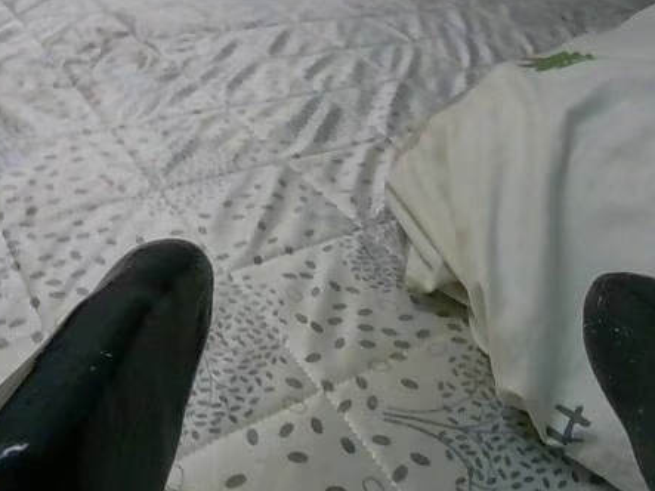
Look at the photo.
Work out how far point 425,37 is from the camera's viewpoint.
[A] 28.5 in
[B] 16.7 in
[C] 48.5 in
A
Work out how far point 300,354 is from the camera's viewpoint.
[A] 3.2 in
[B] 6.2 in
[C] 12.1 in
C
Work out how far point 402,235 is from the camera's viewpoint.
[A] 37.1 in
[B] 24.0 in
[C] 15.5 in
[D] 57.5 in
C
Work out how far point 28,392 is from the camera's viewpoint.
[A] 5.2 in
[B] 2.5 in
B
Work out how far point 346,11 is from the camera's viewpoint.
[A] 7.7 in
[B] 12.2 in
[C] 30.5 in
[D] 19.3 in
C
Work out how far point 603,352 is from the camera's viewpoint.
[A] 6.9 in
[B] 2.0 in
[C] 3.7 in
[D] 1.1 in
C
